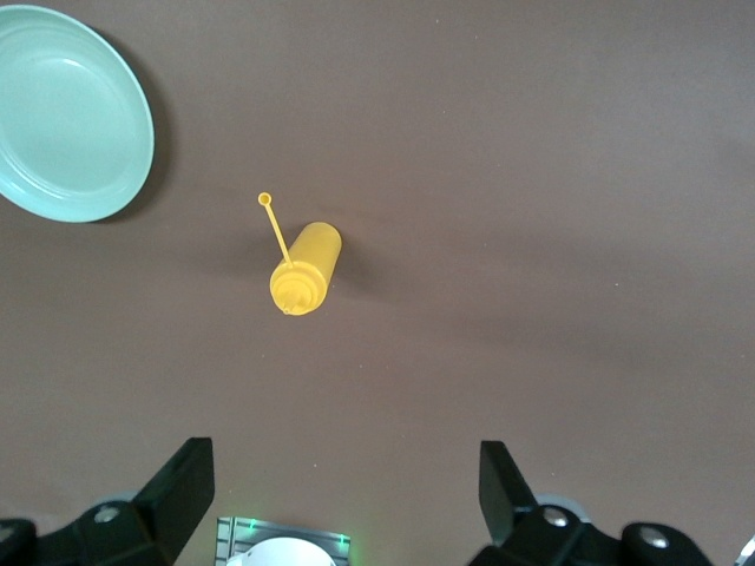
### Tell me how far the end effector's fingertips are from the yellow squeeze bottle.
From the end effector fingertips to the yellow squeeze bottle it is 0.222 m.

